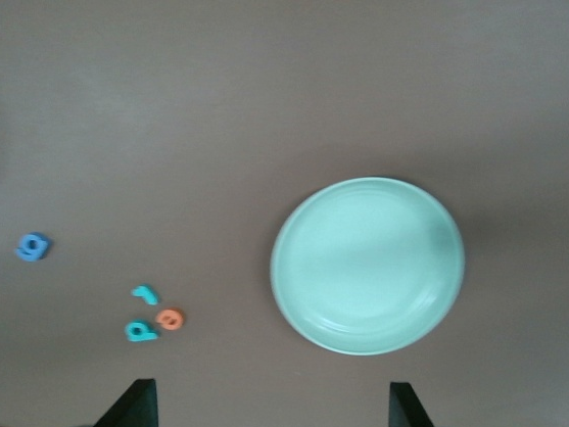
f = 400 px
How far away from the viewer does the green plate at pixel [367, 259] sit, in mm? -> 432 millimeters.
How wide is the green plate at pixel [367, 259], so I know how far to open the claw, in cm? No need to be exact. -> 20 centimeters.
